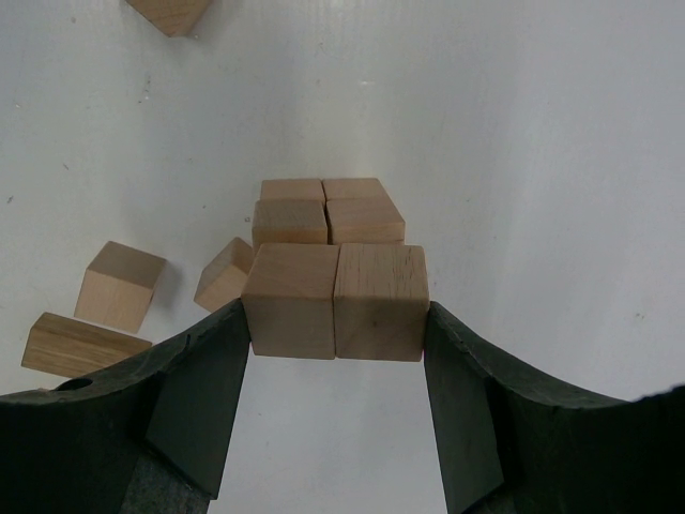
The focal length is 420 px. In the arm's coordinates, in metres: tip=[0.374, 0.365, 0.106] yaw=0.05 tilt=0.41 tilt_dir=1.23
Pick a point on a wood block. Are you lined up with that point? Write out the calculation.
Wood block: pixel (291, 281)
Going straight down, the gripper lands at: (336, 307)
Gap right in the picture ≈ -0.014 m
Gap up in the picture ≈ 0.015 m
Picture right, in the arm's axes = (cos(yaw), sin(yaw)) = (cos(0.05), sin(0.05)) = (0.999, 0.050)
Picture up, in the arm's axes = (-sin(yaw), cos(yaw)) = (-0.050, 0.999)
Move = gap right × picture right + gap up × picture up = -0.014 × (0.999, 0.050) + 0.015 × (-0.050, 0.999) = (-0.015, 0.014) m
Goal = tip + move = (0.374, 0.365) + (-0.015, 0.014) = (0.359, 0.379) m
Distance to move = √((-0.015)² + 0.014²) = 0.021 m
Lined up (within 0.02 m)? 0.021 ≥ 0.02, so no
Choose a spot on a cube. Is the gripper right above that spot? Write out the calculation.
Cube: pixel (122, 277)
Going straight down, the gripper lands at: (336, 307)
Gap right in the picture ≈ -0.095 m
Gap up in the picture ≈ -0.016 m, after correcting for the viewing angle (in raw pixels, the point is above the landing spot)
Picture right, in the arm's axes = (cos(yaw), sin(yaw)) = (cos(0.05), sin(0.05)) = (0.999, 0.050)
Picture up, in the arm's axes = (-sin(yaw), cos(yaw)) = (-0.050, 0.999)
Move = gap right × picture right + gap up × picture up = -0.095 × (0.999, 0.050) + (-0.016) × (-0.050, 0.999) = (-0.094, -0.021) m
Goal = tip + move = (0.374, 0.365) + (-0.094, -0.021) = (0.280, 0.344) m
Distance to move = √((-0.094)² + (-0.021)²) = 0.096 m
Lined up (within 0.02 m)? 0.096 ≥ 0.02, so no
